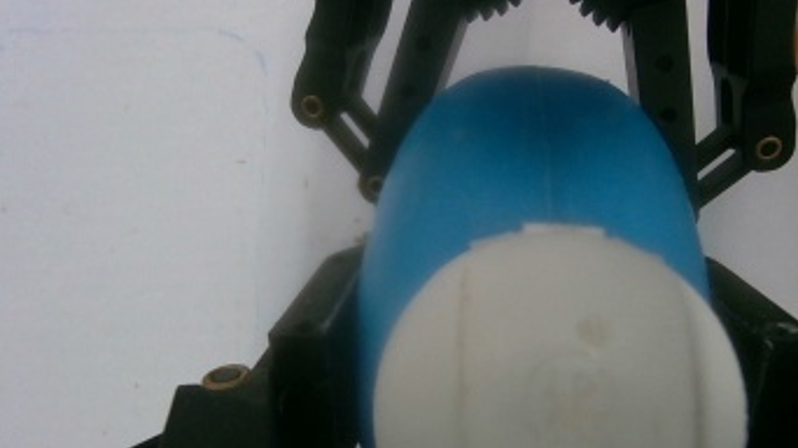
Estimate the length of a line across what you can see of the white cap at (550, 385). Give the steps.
Physical size ≈ 4.4 cm
Endpoints: (376, 385), (740, 385)
Size in pixels = 740 - 376 = 364 px
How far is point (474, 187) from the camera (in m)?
0.073
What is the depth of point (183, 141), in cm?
28.5
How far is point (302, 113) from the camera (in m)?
0.110
